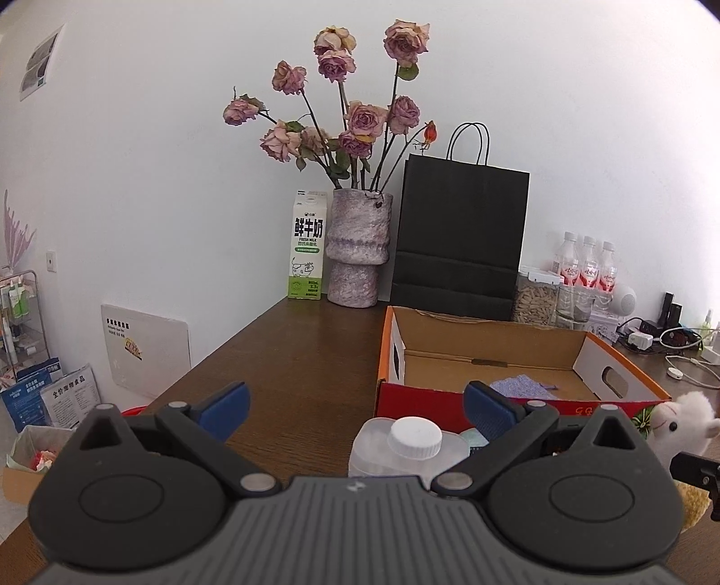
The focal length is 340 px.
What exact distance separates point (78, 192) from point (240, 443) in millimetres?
1220

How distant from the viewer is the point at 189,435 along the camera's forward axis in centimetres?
7.4

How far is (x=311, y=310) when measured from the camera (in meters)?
0.66

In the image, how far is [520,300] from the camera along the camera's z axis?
647 millimetres

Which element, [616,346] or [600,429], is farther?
[616,346]

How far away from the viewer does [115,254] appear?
897 mm

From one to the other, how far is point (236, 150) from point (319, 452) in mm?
769

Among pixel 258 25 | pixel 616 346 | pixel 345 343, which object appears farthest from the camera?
pixel 258 25

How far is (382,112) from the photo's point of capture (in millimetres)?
527

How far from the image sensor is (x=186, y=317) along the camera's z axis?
0.90m

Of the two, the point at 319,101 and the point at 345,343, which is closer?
the point at 345,343

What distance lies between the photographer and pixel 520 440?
73 mm

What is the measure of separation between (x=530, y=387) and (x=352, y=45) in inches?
25.22

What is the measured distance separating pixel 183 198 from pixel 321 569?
3.181 ft

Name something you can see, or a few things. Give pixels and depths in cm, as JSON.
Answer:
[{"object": "plastic bottle", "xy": [407, 446], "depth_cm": 16.3}, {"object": "purple pouch", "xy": [522, 387], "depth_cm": 38.5}]

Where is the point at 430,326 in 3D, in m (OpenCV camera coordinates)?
(0.107, 0.036, 0.480)

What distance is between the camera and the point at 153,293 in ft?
2.97

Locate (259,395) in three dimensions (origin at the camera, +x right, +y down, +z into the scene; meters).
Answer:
(-0.107, 0.103, 0.350)
